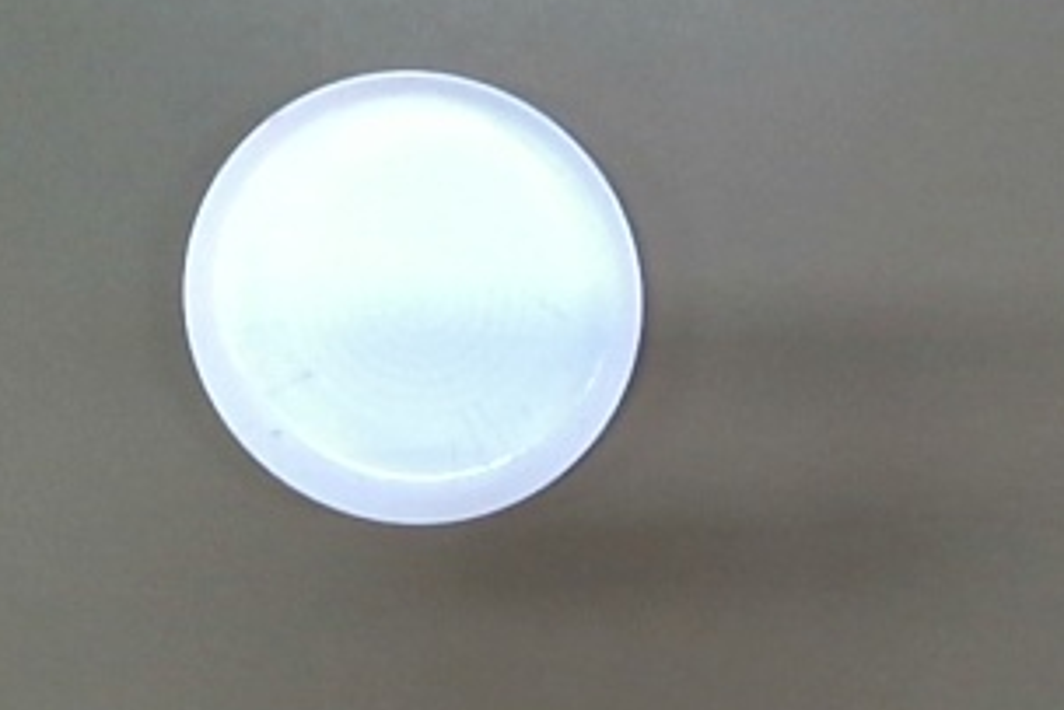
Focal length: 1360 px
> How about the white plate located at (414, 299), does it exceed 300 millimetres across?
no
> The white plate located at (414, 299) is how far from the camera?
55.1 centimetres.
